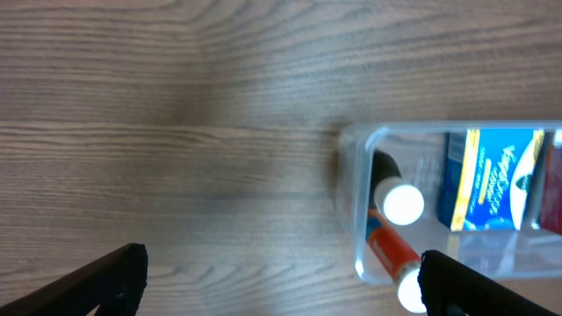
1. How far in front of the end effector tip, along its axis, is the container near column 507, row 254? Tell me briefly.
13.4 cm along the approach axis.
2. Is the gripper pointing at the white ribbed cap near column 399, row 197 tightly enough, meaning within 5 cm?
No.
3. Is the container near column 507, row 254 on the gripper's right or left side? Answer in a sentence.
I'd say right.
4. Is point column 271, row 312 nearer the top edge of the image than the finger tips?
No.
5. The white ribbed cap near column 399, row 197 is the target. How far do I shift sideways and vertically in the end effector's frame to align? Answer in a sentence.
It's 8.2 cm right and 3.9 cm down in the gripper's frame.
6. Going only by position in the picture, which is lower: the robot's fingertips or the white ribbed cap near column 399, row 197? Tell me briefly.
In the picture, the robot's fingertips appear lower than the white ribbed cap near column 399, row 197.
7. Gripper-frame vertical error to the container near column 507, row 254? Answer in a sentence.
The up/down offset of the container near column 507, row 254 from the tool axis, in the gripper's own frame, is 13.0 cm down.
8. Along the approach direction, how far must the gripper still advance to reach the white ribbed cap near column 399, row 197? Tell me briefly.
9.5 cm forward.
